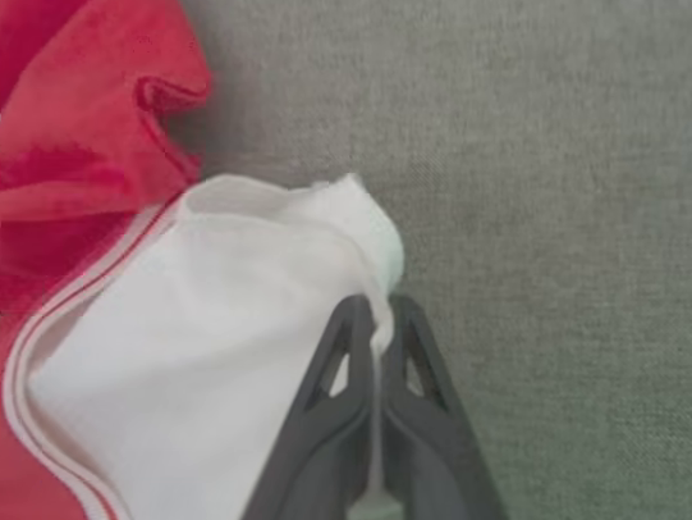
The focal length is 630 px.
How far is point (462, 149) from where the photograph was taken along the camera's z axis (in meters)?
0.166

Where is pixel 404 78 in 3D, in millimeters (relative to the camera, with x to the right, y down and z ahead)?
(17, -51, 177)

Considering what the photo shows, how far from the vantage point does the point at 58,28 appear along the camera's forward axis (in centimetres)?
19.7

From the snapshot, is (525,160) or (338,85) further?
(338,85)

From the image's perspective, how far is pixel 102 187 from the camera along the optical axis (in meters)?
0.173

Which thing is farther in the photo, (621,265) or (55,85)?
(55,85)

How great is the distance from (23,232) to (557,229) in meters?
0.143

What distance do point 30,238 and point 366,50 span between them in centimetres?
10.9

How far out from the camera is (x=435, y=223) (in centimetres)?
16.4

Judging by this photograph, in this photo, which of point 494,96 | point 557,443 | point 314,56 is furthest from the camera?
point 314,56

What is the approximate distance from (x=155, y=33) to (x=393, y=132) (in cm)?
7.4

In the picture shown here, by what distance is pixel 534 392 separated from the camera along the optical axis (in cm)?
14.7

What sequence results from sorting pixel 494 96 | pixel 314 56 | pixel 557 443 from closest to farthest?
pixel 557 443
pixel 494 96
pixel 314 56

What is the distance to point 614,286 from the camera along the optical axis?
145 millimetres

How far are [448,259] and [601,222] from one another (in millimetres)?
38

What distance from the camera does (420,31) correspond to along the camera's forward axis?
179 millimetres

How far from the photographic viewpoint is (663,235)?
143 millimetres

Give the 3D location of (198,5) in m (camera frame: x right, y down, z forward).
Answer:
(-0.050, -0.087, 0.215)

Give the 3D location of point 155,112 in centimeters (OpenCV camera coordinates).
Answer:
(-5.4, -4.2, 18.1)

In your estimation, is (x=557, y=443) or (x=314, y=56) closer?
(x=557, y=443)

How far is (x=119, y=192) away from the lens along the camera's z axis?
0.561ft

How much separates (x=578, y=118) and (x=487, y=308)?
0.053m

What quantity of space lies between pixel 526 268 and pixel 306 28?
10.2 centimetres
